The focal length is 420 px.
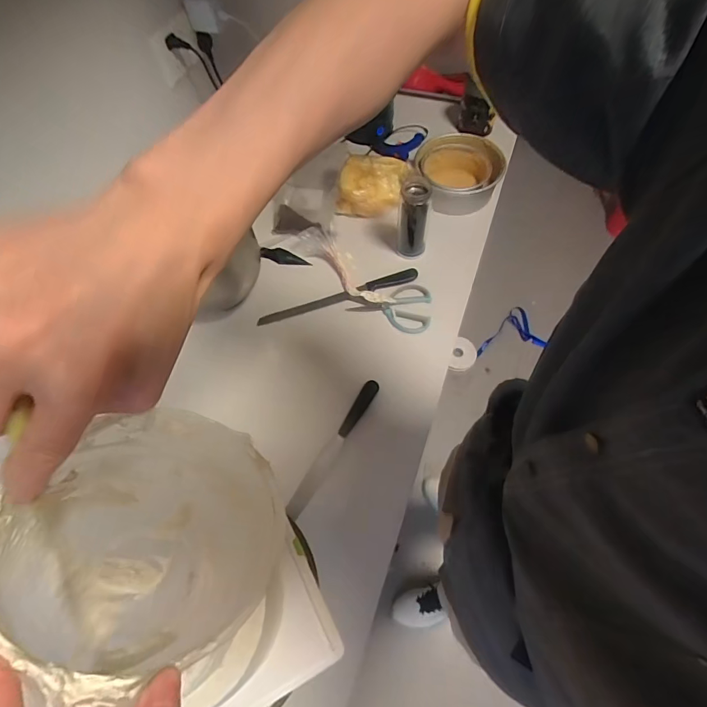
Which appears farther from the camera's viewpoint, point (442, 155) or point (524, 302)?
point (524, 302)

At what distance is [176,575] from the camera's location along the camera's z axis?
304 mm

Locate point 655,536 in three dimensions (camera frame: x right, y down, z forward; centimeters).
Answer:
(15.6, 9.5, 21.6)

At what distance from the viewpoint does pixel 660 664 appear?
0.228 m

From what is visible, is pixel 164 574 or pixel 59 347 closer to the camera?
pixel 59 347

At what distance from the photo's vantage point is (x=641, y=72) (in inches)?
7.91

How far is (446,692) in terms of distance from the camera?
1432mm

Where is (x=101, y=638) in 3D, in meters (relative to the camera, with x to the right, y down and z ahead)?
(-0.152, 0.173, 0.252)

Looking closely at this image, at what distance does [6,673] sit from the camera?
17.4 cm

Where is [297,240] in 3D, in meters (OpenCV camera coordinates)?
(-0.131, -0.262, 0.966)

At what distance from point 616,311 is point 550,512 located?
6.57 inches

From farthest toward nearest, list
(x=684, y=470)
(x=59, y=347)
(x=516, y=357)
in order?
(x=516, y=357)
(x=684, y=470)
(x=59, y=347)

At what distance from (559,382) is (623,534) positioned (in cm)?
10.5

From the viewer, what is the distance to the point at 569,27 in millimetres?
213

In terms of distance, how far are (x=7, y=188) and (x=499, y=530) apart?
2.431 ft

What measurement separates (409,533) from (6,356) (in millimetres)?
1497

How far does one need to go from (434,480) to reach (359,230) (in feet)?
3.033

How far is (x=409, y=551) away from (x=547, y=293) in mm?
1255

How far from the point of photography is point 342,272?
37.94 inches

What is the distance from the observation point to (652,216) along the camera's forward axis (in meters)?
0.236

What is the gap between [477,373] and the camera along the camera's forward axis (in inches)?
67.68

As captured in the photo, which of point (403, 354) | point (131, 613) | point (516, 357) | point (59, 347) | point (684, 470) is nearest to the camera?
point (59, 347)

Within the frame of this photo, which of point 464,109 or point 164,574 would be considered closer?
point 164,574
